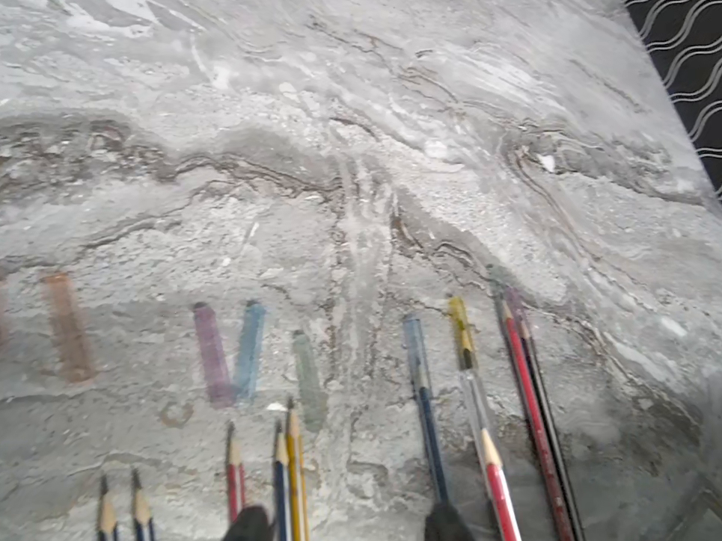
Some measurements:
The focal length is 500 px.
<question>Is the red pencil located at (500, 494) further left than the gripper is? Reply YES or NO.</question>
<answer>NO</answer>
<question>Horizontally speaking, is the yellow pencil located at (295, 432) right of the tool tip? Reply YES or NO.</question>
<answer>NO</answer>
<question>How far in the gripper's pointing direction does the red pencil located at (500, 494) lie beyond the fingertips? Measure in mm. Roughly is fine.</question>
<answer>around 137 mm</answer>
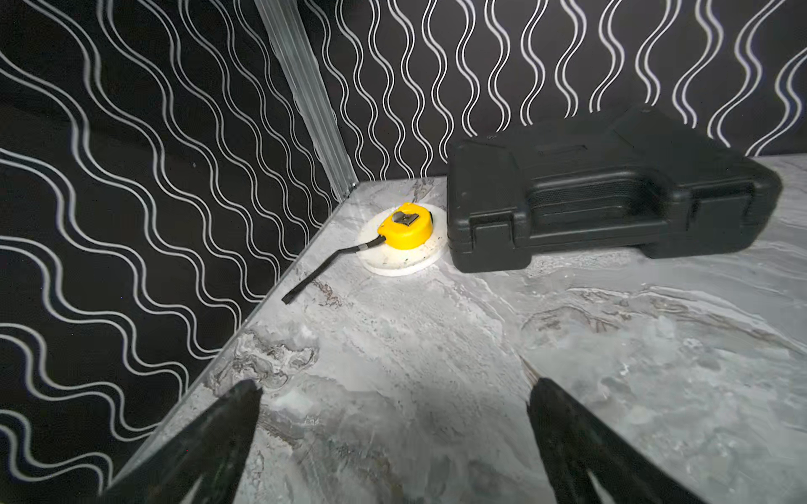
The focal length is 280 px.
<question>Is the white disc further left than the gripper is? Reply YES or NO.</question>
<answer>YES</answer>
<question>How far in the gripper's pointing direction does the white disc lie beyond the fingertips? Measure in mm. Roughly is fine.</question>
<answer>around 208 mm</answer>
